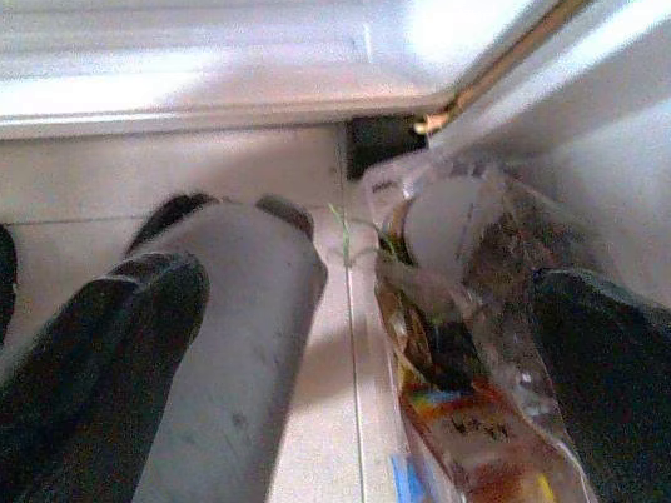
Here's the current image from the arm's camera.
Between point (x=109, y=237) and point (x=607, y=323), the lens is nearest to point (x=607, y=323).
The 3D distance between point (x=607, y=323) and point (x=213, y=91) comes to 45 cm.
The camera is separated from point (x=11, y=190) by 52 cm.
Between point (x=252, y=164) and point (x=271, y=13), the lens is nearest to point (x=271, y=13).
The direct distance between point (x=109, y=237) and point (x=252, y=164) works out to 18 cm.
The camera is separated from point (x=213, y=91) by 47 cm.
